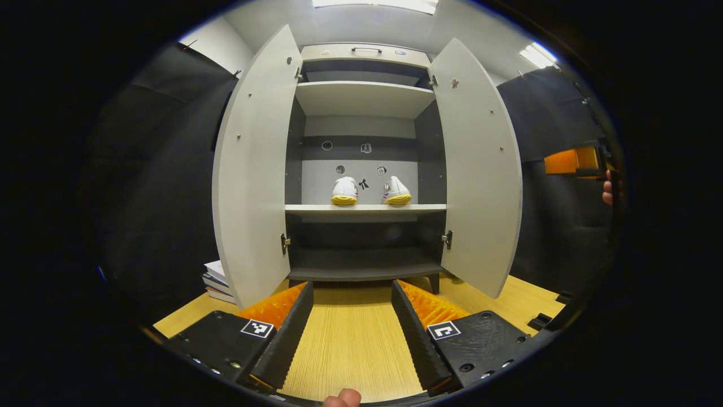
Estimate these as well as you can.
Query: Report the depth value at the spot at (364, 289).
Result: Somewhere near 0.551 metres.
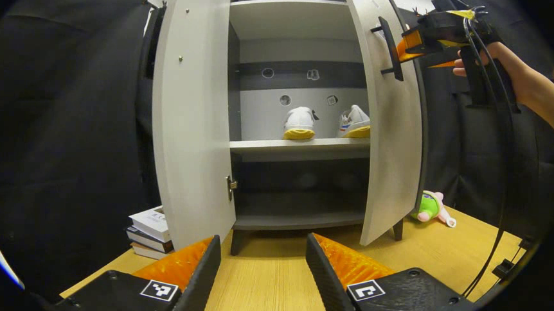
Query: Report the depth value at the spot at (139, 59).
Result: Somewhere near 0.745 metres.
